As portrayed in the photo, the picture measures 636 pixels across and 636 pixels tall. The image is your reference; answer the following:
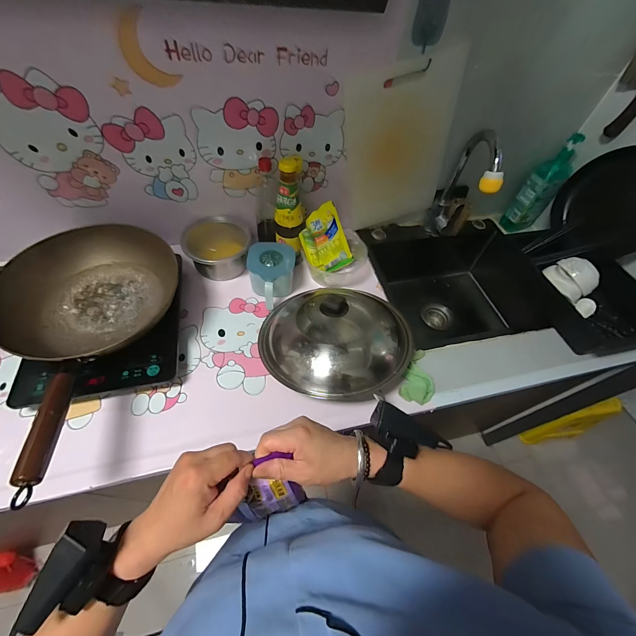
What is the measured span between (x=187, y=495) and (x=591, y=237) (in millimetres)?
990

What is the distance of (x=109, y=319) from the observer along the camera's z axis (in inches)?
23.35

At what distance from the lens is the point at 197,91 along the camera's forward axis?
0.55 metres

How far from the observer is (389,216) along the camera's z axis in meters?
0.86

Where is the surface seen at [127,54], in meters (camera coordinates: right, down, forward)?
(-0.315, -0.437, 0.487)

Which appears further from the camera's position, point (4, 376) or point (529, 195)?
point (529, 195)

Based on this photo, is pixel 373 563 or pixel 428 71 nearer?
pixel 373 563

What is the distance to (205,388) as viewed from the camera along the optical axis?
58.9cm

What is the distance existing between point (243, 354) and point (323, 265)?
0.30m

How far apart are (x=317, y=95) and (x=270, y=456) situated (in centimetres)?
66.6

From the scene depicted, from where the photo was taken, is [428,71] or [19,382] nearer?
[19,382]

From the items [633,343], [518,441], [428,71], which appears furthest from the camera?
[518,441]

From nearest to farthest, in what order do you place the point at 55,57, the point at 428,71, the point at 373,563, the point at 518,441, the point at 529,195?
the point at 373,563 < the point at 55,57 < the point at 428,71 < the point at 529,195 < the point at 518,441

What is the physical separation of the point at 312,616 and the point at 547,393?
1.14 metres

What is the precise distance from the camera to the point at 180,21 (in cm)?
47.2

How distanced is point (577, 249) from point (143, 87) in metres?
1.03

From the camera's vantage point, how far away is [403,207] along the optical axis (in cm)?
83.9

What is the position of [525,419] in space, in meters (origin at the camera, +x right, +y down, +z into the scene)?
(0.795, 0.387, 1.126)

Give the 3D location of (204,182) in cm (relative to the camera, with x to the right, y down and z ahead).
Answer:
(-26.6, -31.6, 68.7)

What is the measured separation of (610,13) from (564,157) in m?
0.28

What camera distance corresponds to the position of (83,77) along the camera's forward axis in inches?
19.67

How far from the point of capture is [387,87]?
0.60 metres

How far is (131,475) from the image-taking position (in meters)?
0.50
